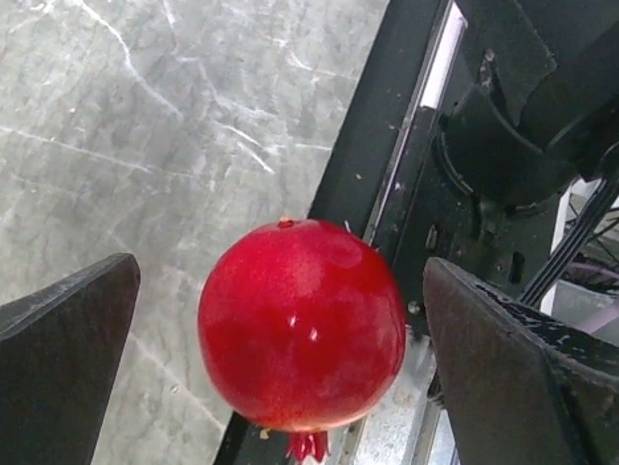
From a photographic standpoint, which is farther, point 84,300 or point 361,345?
point 361,345

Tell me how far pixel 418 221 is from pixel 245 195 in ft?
0.271

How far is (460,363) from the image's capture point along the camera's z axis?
11.7 cm

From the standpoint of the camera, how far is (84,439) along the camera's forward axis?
0.370 feet

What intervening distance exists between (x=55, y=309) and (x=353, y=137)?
0.648 feet

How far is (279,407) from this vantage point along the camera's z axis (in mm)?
170

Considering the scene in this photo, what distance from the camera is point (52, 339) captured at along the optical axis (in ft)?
0.327

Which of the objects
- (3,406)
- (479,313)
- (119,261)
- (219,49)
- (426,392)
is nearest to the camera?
(3,406)

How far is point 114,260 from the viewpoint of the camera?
0.137 m

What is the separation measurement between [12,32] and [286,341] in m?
0.230

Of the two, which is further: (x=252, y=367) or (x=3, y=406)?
(x=252, y=367)

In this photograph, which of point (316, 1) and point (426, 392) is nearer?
point (426, 392)

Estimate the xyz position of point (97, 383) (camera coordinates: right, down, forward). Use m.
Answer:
(-0.049, 0.035, 0.120)

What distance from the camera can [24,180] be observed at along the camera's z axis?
0.240 metres

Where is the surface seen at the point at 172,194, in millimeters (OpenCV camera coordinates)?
(-65, -18, 245)

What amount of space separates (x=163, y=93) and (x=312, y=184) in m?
0.091

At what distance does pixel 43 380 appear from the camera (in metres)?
0.095

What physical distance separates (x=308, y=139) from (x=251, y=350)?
5.11 inches

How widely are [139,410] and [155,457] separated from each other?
2.0 centimetres

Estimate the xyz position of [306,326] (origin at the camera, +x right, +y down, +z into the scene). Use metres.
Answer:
(-0.001, 0.029, 0.164)

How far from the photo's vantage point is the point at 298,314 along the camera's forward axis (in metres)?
0.165

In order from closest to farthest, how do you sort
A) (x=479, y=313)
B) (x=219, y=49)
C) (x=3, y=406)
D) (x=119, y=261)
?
(x=3, y=406)
(x=479, y=313)
(x=119, y=261)
(x=219, y=49)

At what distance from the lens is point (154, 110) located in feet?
0.850
